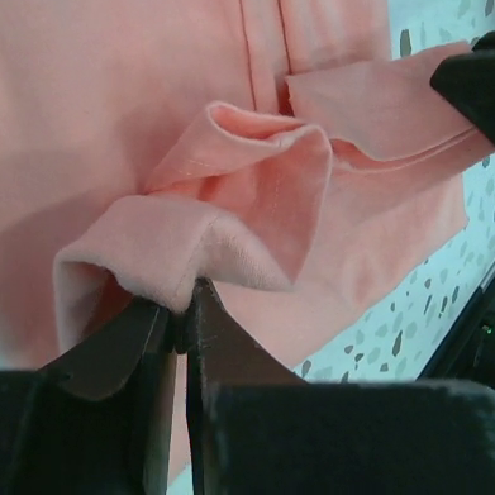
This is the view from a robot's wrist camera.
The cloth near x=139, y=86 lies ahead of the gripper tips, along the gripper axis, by 5.8 centimeters.
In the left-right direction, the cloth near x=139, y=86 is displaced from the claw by 1.5 centimeters to the left.
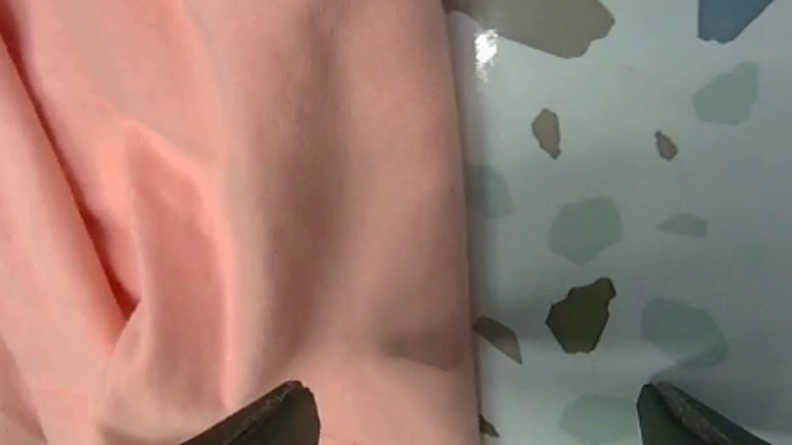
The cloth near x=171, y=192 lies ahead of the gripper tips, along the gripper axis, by 4.1 centimeters.
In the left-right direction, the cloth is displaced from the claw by 6.8 centimeters to the left.
